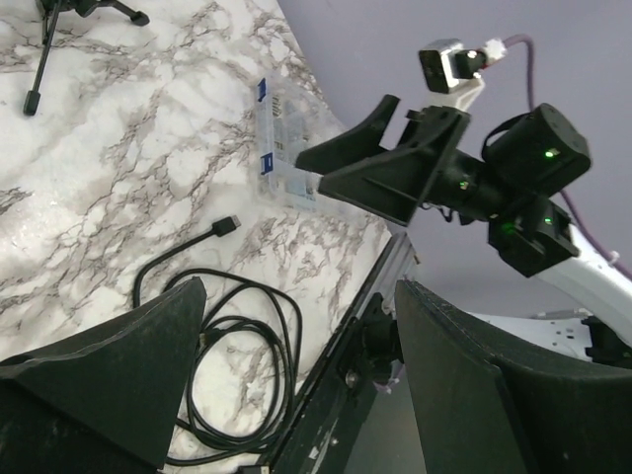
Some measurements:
After going 200 mm forward, am I still short of the stand at (34,96)? Answer: Yes
left or right for the stand at (34,96) Answer: Left
